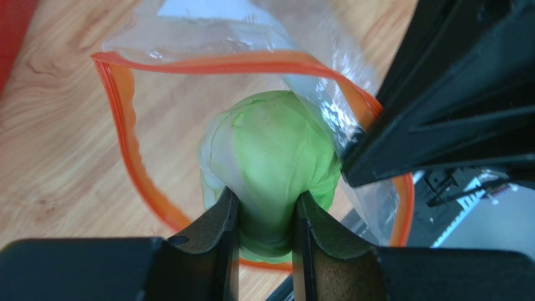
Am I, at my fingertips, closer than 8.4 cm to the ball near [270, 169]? Yes.
